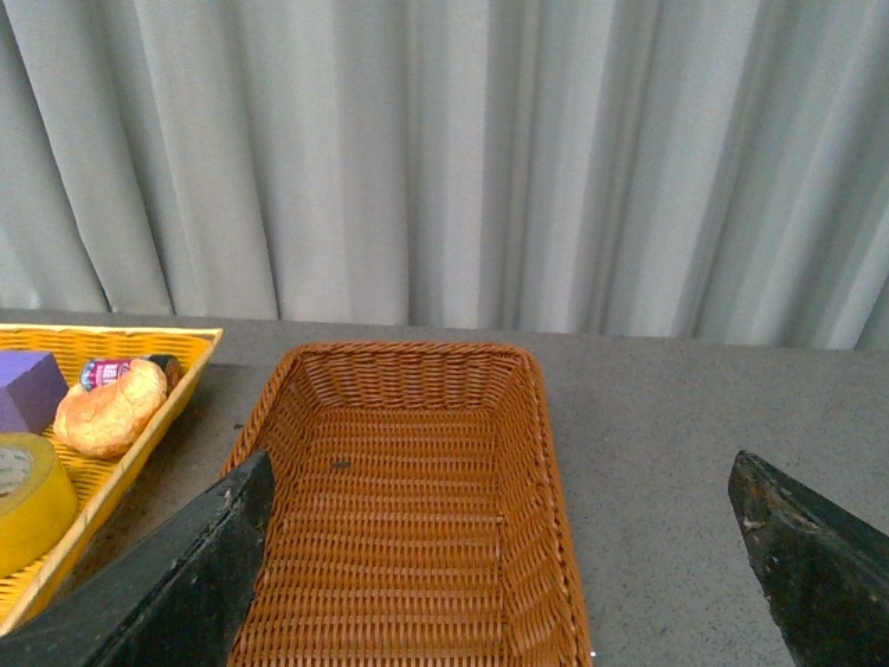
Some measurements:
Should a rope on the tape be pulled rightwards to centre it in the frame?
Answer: yes
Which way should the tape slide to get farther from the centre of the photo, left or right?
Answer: left
